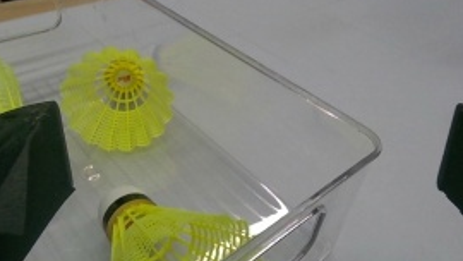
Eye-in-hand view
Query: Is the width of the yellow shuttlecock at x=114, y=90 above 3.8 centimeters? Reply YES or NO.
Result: YES
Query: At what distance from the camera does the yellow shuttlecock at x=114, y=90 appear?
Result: The depth is 24 centimeters.
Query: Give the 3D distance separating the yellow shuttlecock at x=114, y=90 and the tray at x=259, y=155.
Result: Straight line: 11 centimeters.
